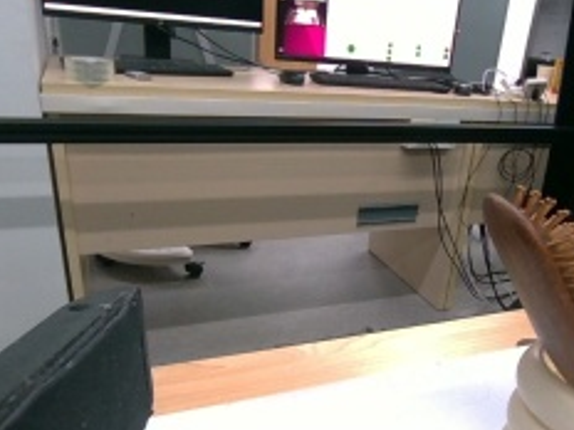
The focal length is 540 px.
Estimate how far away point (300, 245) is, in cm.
229.8
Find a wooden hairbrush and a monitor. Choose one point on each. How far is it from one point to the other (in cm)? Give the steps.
Wooden hairbrush: at (540, 240), depth ≈ 26.9 cm
Monitor: at (359, 21), depth ≈ 168.2 cm
Difference in the image plane ≈ 77.5 cm
Depth difference = 168.2 - 26.9 = 141.3 cm
Total distance = √(difference in the image plane² + depth difference²) = √(77.5² + 141.3²) = 161.2 cm
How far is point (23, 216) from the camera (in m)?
1.219
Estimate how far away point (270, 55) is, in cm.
169.0
